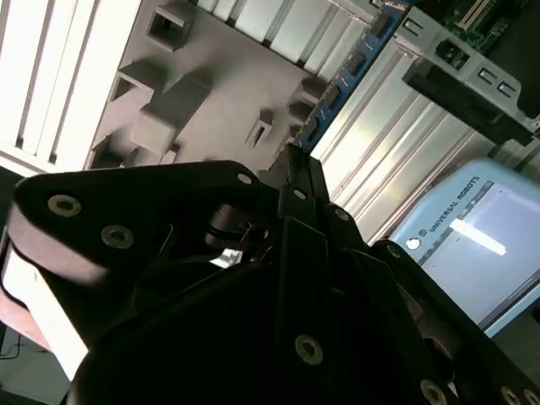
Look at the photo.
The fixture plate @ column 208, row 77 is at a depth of 0.38 meters.
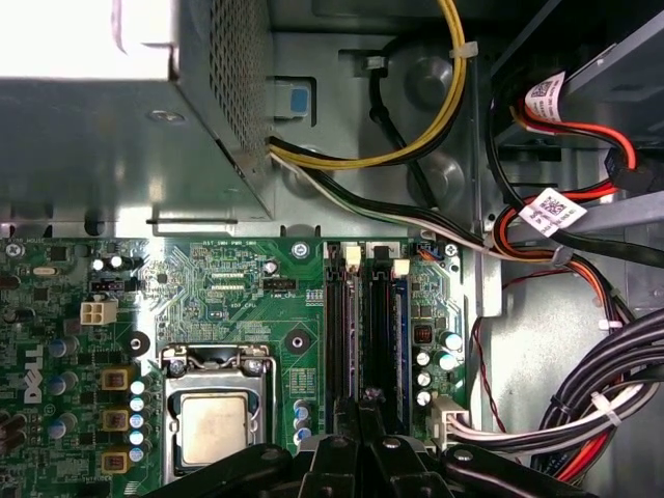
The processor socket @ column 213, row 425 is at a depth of 0.18 meters.
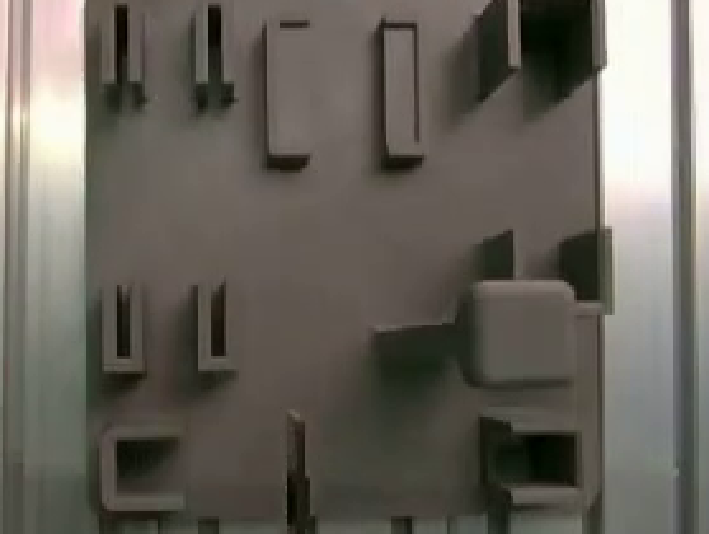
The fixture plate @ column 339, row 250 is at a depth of 0.41 meters.
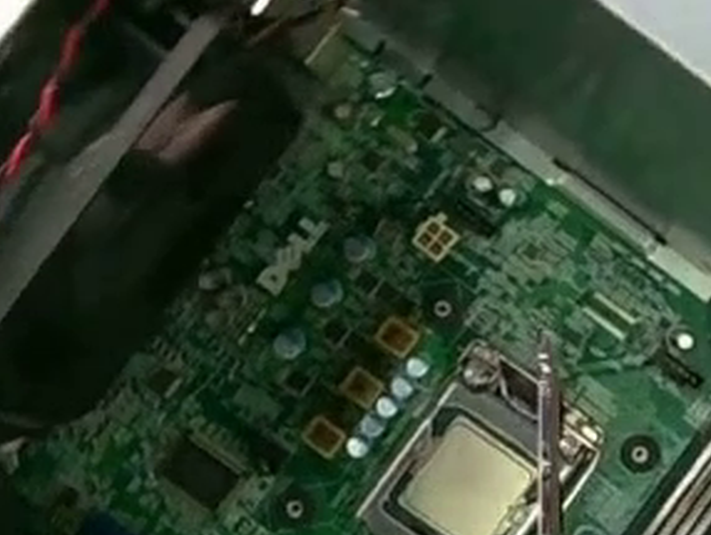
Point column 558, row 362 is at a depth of 0.30 meters.
